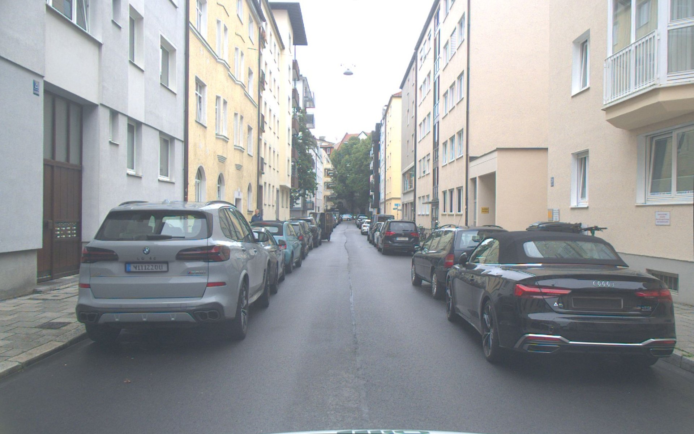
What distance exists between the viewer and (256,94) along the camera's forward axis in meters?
37.1

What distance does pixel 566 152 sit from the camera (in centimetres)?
1581

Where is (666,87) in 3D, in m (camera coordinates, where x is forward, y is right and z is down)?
(9.86, 5.30, -2.03)

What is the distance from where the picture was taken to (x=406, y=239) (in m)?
27.3

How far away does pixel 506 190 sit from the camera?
73.6ft

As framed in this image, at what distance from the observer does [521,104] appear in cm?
2742

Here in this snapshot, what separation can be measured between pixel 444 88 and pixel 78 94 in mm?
25911

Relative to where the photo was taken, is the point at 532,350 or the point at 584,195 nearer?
the point at 532,350

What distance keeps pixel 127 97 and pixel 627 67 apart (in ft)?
38.0

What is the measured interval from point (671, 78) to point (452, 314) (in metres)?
5.34

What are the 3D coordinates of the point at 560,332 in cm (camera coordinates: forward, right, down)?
(553, 197, 107)

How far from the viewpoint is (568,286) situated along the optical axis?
5.60m

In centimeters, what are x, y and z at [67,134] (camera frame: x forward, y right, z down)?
(1258, -616, -163)

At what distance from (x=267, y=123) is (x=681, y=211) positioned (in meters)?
34.8

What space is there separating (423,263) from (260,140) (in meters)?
28.2

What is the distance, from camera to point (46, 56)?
11.0 m

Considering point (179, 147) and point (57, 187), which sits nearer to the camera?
point (57, 187)

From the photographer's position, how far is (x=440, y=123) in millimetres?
36203

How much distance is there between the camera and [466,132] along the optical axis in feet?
93.7

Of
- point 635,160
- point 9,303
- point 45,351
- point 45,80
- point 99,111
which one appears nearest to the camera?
point 45,351

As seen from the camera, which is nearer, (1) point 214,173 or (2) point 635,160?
(2) point 635,160

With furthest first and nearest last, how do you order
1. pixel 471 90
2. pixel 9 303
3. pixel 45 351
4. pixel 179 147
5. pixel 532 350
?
pixel 471 90 > pixel 179 147 > pixel 9 303 > pixel 45 351 > pixel 532 350

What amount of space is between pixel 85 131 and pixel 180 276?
8.13m
